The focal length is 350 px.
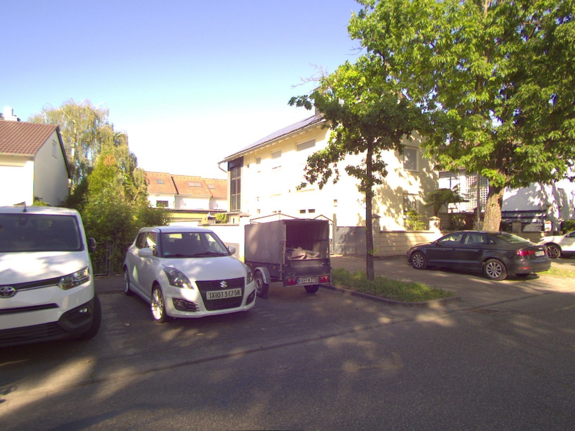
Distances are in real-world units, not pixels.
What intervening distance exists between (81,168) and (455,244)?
28.3 m

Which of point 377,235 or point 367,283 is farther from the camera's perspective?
point 377,235

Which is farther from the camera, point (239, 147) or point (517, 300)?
point (239, 147)

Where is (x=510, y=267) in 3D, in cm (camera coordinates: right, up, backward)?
(646, -145, -1069)

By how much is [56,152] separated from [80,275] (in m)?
26.3

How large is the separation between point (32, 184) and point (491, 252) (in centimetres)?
2350

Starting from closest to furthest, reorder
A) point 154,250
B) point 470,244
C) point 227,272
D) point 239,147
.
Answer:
point 227,272, point 154,250, point 470,244, point 239,147

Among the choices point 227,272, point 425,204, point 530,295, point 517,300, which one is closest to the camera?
point 227,272

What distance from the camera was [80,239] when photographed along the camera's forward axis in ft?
16.5

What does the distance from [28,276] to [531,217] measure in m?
29.8

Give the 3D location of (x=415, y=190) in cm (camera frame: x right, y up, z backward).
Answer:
(764, 143, -2168)

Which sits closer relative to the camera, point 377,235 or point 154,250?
point 154,250

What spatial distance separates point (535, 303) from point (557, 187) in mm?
31654

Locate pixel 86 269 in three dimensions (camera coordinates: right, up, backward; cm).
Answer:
(-262, -68, -446)

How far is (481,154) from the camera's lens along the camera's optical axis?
13601mm

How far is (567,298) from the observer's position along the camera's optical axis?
7.85 metres

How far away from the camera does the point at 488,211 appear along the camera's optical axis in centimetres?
1445

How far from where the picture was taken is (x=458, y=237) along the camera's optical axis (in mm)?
12209

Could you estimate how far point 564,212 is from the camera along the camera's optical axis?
33364mm

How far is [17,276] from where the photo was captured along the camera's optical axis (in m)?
3.70

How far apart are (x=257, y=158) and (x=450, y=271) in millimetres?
15446

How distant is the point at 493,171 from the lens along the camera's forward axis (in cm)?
1376

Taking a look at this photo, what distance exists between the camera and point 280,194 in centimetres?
2124
